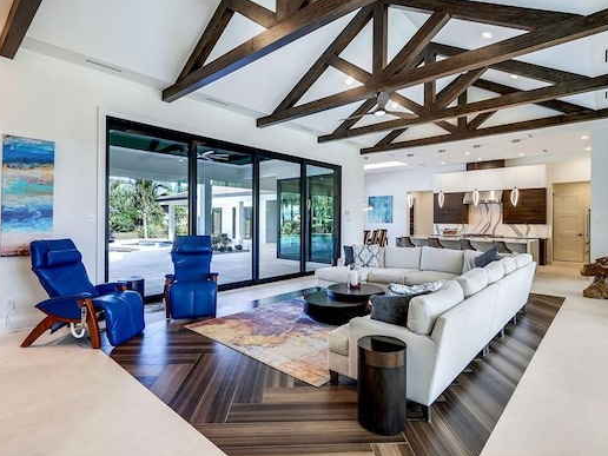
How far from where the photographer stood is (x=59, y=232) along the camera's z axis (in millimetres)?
4526

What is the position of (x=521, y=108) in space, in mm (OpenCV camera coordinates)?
(4394, -2402, 6889)

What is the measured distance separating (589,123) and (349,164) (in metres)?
5.15

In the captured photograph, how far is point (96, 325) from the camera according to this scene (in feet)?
11.8

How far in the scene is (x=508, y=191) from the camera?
10.3 meters

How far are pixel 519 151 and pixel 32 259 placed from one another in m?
10.6

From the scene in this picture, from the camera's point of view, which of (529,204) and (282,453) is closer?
(282,453)

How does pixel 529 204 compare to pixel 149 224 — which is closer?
pixel 149 224

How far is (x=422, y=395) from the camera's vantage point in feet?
7.62

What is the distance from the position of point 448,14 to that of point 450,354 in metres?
4.62

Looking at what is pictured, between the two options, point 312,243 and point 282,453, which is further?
point 312,243

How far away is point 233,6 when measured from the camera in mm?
4356

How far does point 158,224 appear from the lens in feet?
19.2

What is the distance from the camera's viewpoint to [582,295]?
19.8 feet

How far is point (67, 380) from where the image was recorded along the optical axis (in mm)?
2920

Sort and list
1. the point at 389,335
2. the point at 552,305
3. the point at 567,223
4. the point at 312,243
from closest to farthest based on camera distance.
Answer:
the point at 389,335
the point at 552,305
the point at 312,243
the point at 567,223

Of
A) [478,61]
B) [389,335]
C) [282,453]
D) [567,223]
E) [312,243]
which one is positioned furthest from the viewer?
[567,223]

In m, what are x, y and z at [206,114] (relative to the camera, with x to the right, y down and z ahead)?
(-1.71, -2.00, 6.13)

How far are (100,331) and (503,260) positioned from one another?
4.80 m

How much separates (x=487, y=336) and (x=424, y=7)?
14.9 ft

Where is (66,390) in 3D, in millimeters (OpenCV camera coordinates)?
(-1873, 1285, 2744)

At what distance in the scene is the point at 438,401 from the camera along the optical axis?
2.57 metres

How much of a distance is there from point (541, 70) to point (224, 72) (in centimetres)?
478
